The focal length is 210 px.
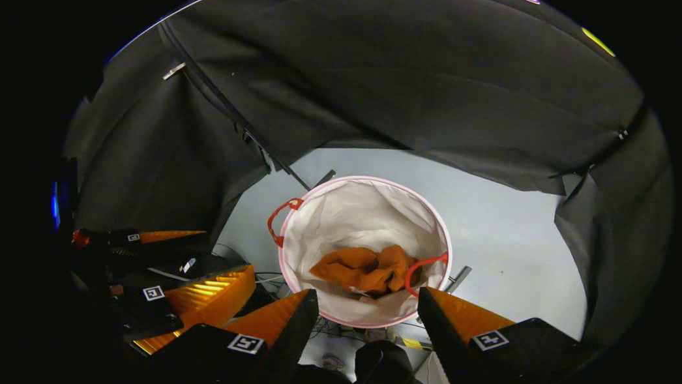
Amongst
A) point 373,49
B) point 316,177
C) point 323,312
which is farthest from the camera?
point 316,177

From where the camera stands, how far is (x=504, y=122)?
0.477 metres

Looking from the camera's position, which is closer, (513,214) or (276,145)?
(513,214)

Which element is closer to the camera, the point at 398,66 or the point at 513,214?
the point at 398,66

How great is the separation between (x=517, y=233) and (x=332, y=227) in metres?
0.706

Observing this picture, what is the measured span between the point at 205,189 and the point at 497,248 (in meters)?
1.457

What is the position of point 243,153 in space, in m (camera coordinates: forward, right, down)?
(1.125, -0.580, -0.261)

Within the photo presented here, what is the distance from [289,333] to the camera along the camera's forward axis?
0.085 metres

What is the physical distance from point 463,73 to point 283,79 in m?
0.595

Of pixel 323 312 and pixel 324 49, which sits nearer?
pixel 323 312

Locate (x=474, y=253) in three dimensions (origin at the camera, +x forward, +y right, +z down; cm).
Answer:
(61.1, 47.9, 24.9)

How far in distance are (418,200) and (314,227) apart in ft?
0.909

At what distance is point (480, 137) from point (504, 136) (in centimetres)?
9.2

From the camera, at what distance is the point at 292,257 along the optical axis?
1.410 feet

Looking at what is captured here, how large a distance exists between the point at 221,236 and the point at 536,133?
1654mm

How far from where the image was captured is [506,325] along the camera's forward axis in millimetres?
60

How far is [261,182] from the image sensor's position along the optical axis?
1201 millimetres

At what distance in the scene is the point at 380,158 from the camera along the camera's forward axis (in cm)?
92.9

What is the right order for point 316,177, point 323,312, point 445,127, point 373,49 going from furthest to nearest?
point 316,177 > point 445,127 > point 373,49 > point 323,312

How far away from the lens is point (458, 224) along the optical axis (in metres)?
0.686

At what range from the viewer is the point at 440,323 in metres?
0.085

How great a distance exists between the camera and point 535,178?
1.942 feet

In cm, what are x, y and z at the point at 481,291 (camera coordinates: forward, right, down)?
(53.3, 48.7, 39.9)
